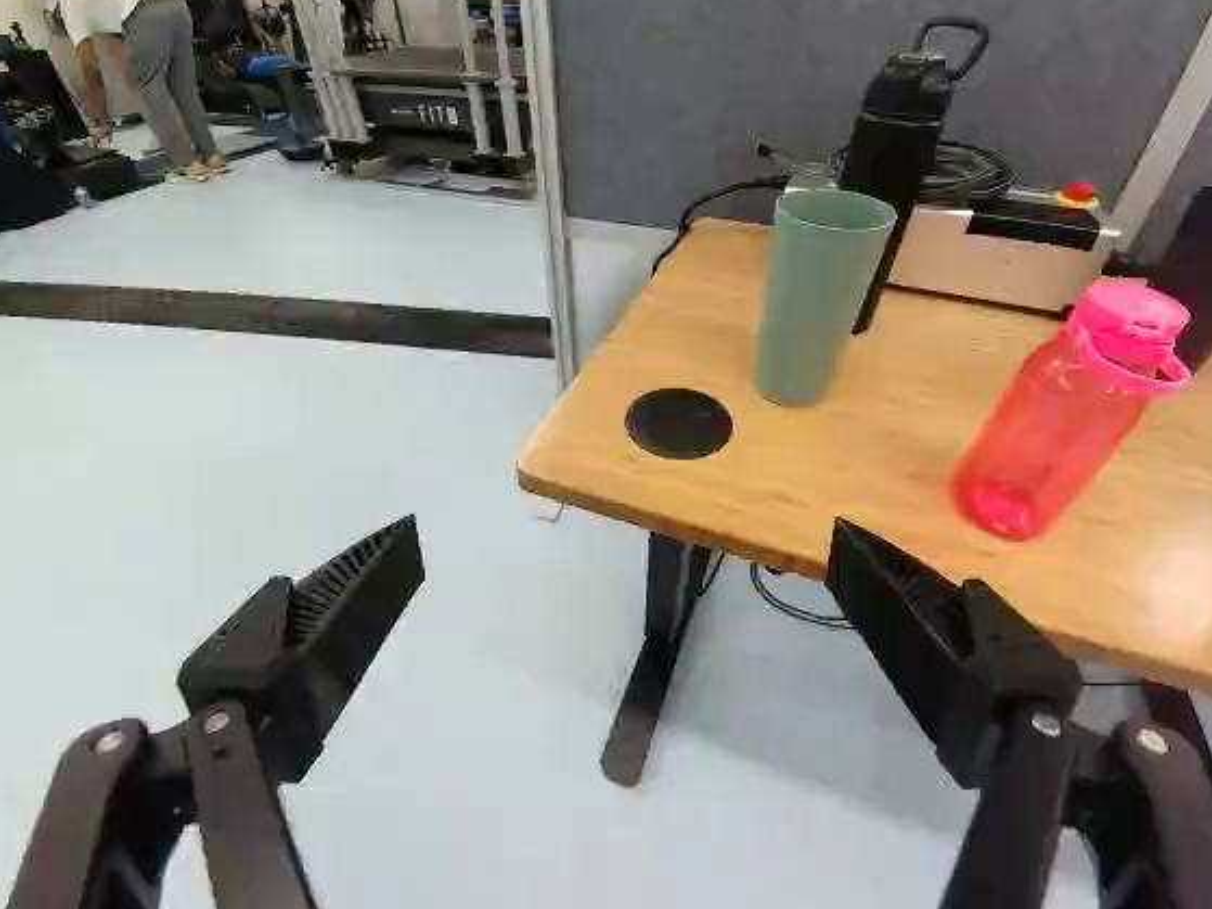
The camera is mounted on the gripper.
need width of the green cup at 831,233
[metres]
0.074 m
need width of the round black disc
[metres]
0.091 m
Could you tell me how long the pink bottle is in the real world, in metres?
0.175 m
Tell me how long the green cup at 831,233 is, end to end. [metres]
0.178 m
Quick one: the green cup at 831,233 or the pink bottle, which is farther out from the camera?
the green cup
